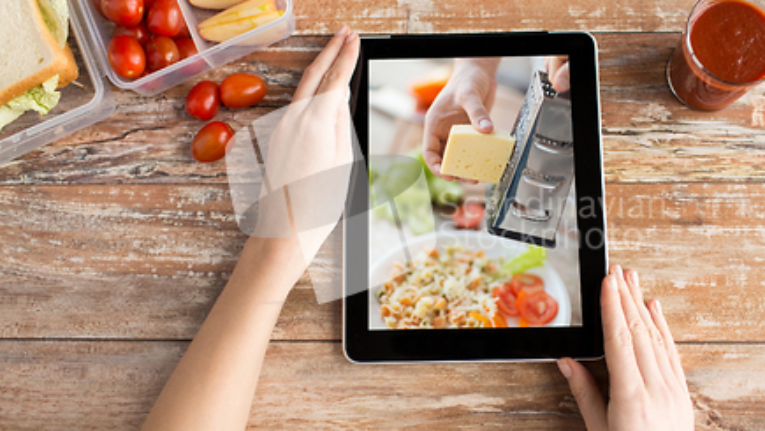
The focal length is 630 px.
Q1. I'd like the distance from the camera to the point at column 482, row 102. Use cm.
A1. 47.1 cm

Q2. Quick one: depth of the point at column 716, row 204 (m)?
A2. 0.476 m

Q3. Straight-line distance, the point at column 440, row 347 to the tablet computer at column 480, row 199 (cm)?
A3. 11.1 cm

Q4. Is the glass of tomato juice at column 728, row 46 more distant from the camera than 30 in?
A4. nope

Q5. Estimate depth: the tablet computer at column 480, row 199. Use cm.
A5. 46.9 cm

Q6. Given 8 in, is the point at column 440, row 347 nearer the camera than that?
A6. nope

